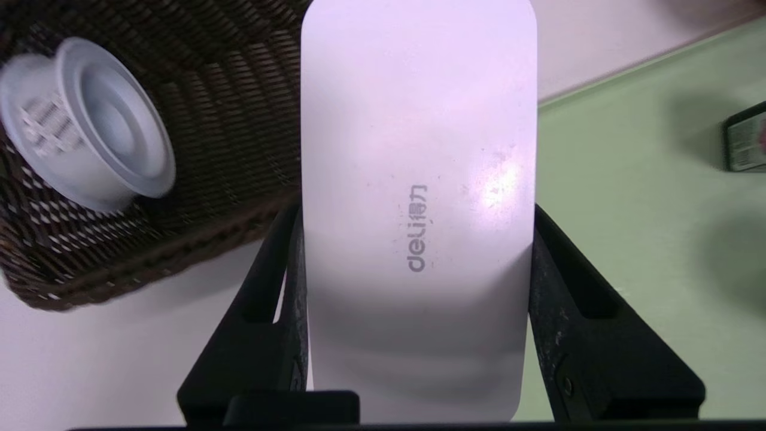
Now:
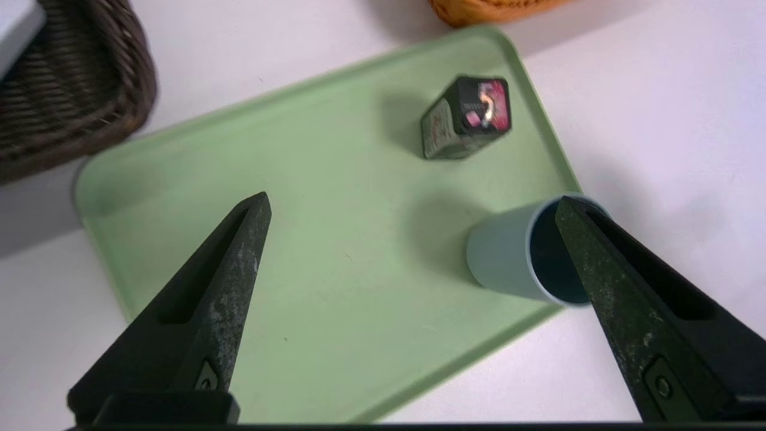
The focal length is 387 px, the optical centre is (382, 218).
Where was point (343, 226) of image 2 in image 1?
[622, 246]
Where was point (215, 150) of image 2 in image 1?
hidden
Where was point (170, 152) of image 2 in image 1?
hidden
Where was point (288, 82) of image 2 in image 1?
[562, 86]
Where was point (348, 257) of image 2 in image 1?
[627, 280]
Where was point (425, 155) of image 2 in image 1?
[730, 166]
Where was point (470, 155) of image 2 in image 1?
out of view
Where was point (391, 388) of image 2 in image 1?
out of view
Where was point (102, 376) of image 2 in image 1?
on the gripper
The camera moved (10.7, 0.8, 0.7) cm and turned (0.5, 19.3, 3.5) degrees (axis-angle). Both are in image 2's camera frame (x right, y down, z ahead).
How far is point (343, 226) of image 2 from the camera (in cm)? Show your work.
Match in image 1: (622, 246)
Lens distortion: small
With the camera's turn undone = (622, 246) rotated by (-0.5, -19.3, -3.5) degrees = (469, 236)
Parallax in x = 469 - 343 = 126 px
Pixels from centre = 469 - 382 = 87 px
Depth = (focal length · move right - pixels from centre · move ahead) / parallax = (387 · 10.7 - 87 · 0.7) / 126 = (4140.9 - 60.9) / 126 = 4080 / 126 = 32.4 cm
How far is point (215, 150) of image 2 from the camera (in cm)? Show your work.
Match in image 1: hidden, so can't triangulate
Depth by eye ≈ 30.2 cm
